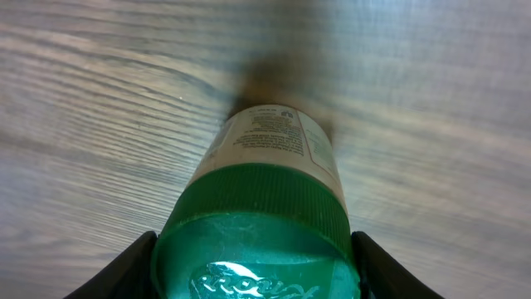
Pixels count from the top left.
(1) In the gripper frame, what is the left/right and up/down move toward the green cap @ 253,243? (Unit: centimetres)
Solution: 0.2 cm left and 1.9 cm up, then it's aligned.
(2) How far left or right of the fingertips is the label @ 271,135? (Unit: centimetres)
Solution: Looks like 0.3 cm right.
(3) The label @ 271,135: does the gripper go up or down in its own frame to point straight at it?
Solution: To aim directly at the label @ 271,135, the end effector must shift, in its own frame, up.
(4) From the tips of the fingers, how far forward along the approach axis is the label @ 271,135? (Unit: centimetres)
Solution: About 2.3 cm along the axis.
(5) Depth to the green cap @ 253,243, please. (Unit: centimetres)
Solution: The green cap @ 253,243 sits about 7.1 cm away.
